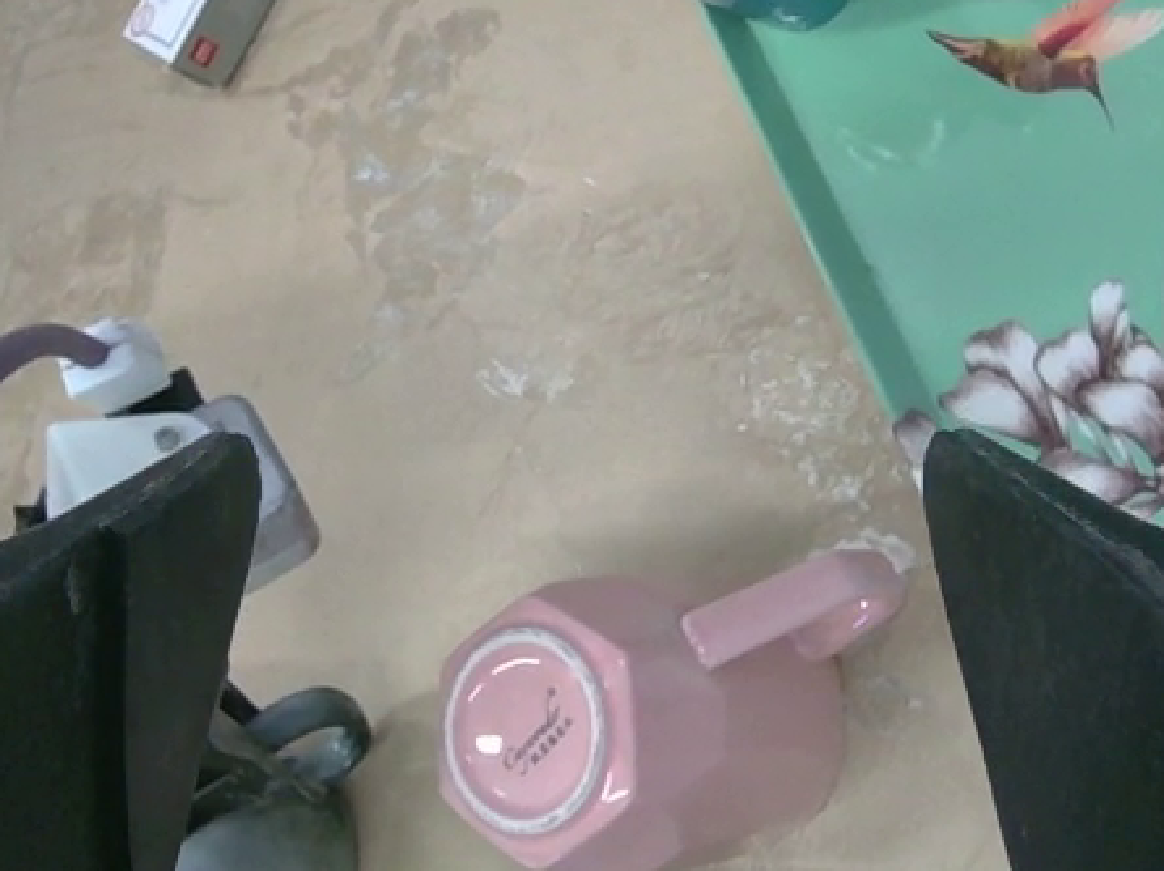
the pink mug at (652, 725) observed depth:
10.3 inches
the pink mug at (652, 725) grip opening:
2.7 inches
